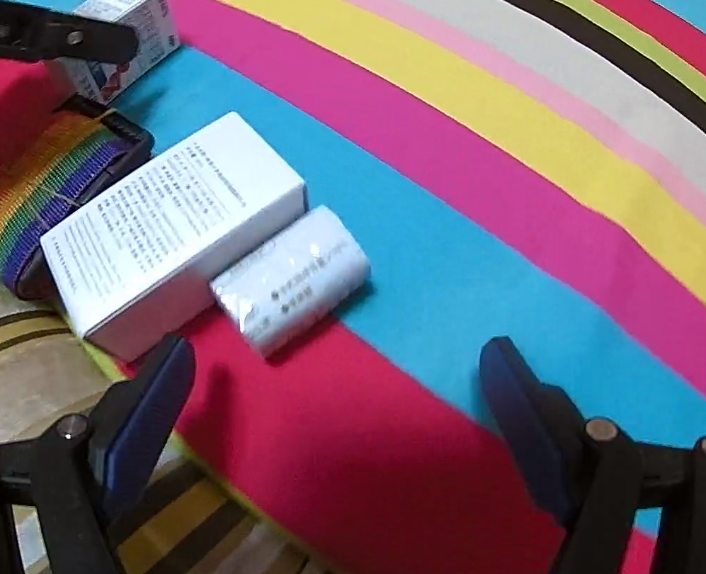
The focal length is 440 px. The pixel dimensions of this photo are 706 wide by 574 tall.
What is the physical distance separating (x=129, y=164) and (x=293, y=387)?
3.81 inches

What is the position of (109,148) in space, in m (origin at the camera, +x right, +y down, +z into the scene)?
(-0.088, -0.047, 0.134)

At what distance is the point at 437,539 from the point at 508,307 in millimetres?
85

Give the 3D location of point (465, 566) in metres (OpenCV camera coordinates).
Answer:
(0.037, 0.093, 0.119)

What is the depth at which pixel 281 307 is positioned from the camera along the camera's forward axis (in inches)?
4.89

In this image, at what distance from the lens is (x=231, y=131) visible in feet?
0.433

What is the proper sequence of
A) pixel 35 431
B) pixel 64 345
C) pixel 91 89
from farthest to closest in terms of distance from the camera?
pixel 91 89
pixel 64 345
pixel 35 431

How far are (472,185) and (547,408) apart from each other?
0.363 feet

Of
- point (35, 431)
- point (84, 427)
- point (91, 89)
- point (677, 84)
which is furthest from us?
point (677, 84)

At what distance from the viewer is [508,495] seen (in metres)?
0.128

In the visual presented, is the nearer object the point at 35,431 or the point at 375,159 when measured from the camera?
the point at 35,431

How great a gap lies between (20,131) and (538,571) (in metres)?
0.305

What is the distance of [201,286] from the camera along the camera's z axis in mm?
130

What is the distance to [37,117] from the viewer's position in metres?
0.177

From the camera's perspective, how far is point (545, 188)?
0.568 feet

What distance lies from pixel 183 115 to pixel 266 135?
0.145ft

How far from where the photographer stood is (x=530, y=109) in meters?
0.191

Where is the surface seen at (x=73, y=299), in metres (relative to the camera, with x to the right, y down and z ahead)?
(-0.080, 0.006, 0.108)

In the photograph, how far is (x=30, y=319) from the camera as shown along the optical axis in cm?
12.8

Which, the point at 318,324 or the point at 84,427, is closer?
the point at 84,427

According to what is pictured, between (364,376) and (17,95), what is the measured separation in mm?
248

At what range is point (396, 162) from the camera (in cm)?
17.4

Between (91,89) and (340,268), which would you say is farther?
(91,89)
